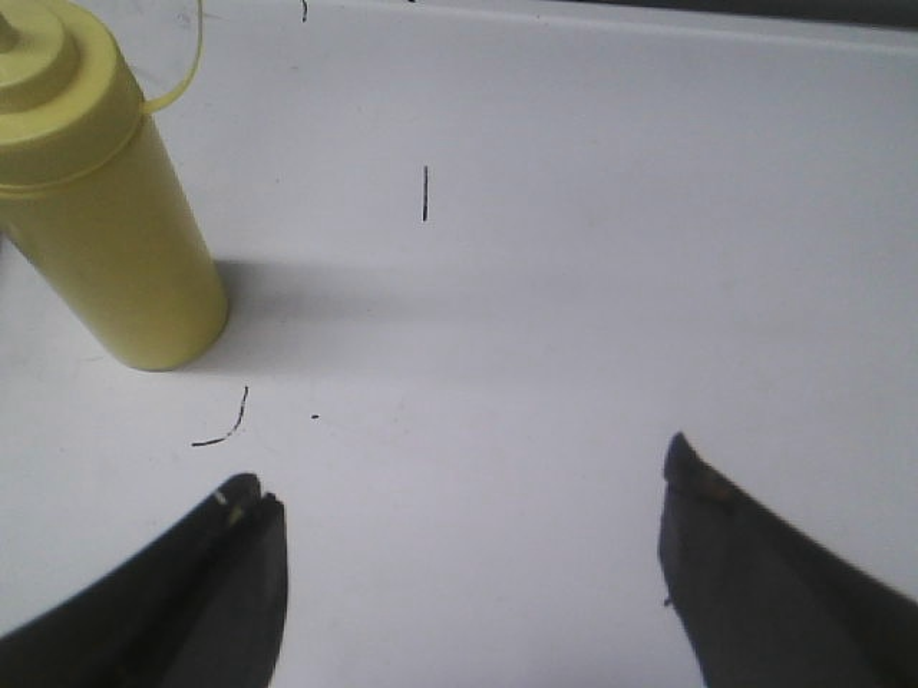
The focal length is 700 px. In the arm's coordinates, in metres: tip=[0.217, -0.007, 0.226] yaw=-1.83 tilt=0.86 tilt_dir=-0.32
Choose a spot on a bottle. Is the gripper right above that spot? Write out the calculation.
Bottle: pixel (93, 207)
Going straight down, the gripper lands at: (438, 640)
Offset right in the picture ≈ -0.115 m
Offset up in the picture ≈ 0.117 m
Picture right, in the arm's axes = (cos(yaw), sin(yaw)) = (cos(-1.83), sin(-1.83)) = (-0.256, -0.967)
Picture up, in the arm's axes = (-sin(yaw), cos(yaw)) = (0.967, -0.256)
Move = offset right × picture right + offset up × picture up = -0.115 × (-0.256, -0.967) + 0.117 × (0.967, -0.256) = (0.143, 0.081) m
Goal = tip + move = (0.217, -0.007) + (0.143, 0.081) = (0.360, 0.074) m
Distance to move = √(0.143² + 0.081²) = 0.164 m
Lined up (within 0.02 m)? 0.164 ≥ 0.02, so no
